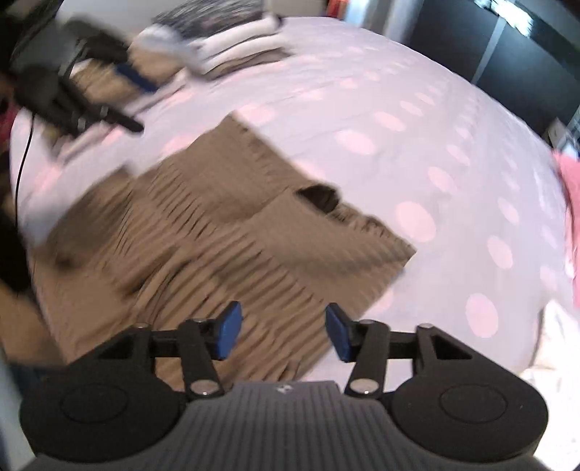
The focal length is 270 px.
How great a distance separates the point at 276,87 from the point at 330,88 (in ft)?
0.43

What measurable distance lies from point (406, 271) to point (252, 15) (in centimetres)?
66.6

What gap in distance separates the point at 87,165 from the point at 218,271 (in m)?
0.31

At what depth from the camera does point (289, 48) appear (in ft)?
2.25

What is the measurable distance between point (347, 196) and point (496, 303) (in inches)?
11.18

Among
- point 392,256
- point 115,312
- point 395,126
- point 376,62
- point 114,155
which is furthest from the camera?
point 376,62

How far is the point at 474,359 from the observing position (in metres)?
0.06

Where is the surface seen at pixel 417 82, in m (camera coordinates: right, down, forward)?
(0.434, -0.533, 0.696)

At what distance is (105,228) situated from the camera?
26.3 cm

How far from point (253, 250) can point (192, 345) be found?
21.0 cm

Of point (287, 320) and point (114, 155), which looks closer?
point (287, 320)

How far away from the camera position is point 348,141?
43.8cm

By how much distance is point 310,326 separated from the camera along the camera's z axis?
0.26m

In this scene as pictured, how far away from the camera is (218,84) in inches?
19.95

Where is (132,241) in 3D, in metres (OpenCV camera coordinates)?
(-0.165, -0.005, 0.266)

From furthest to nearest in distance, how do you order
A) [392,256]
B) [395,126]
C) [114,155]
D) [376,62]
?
[376,62] → [395,126] → [114,155] → [392,256]

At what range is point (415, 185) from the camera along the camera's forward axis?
40.6cm

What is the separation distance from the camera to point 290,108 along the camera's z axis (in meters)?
0.47

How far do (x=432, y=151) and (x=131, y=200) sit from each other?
0.54 meters

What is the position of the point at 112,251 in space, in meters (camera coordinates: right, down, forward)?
(-0.190, 0.006, 0.260)

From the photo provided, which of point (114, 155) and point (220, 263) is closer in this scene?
point (220, 263)

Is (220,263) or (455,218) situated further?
(455,218)

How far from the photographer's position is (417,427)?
41 millimetres
